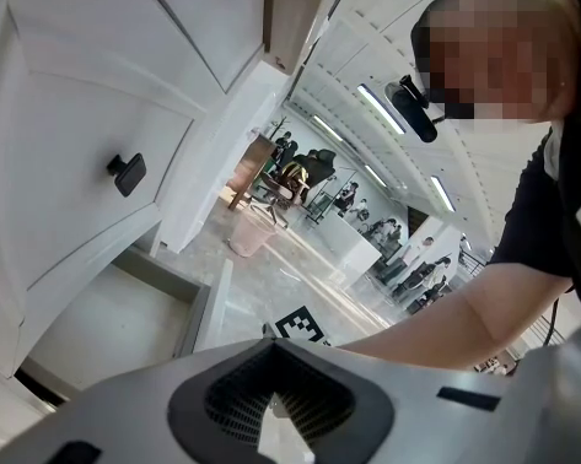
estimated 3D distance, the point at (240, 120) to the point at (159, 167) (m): 0.6
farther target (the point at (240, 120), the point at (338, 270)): point at (338, 270)
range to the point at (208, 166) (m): 0.7
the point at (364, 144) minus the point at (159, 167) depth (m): 5.6
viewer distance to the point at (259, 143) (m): 1.6
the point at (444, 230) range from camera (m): 5.2
